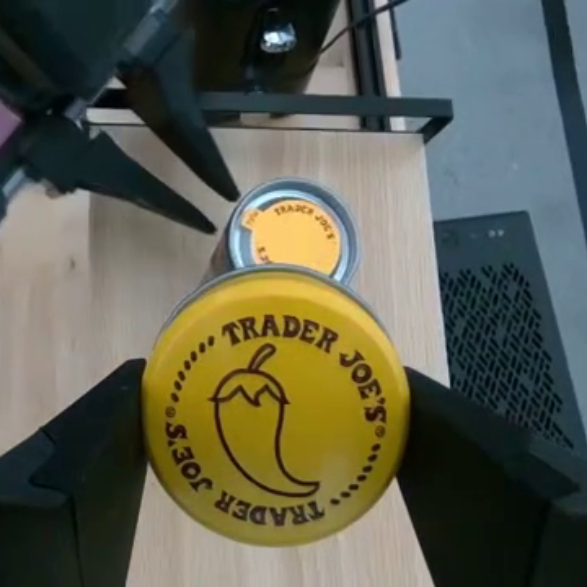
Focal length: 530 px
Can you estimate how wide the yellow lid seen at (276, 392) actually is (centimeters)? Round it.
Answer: 5 cm
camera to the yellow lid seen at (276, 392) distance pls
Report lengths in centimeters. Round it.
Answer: Roughly 9 cm.
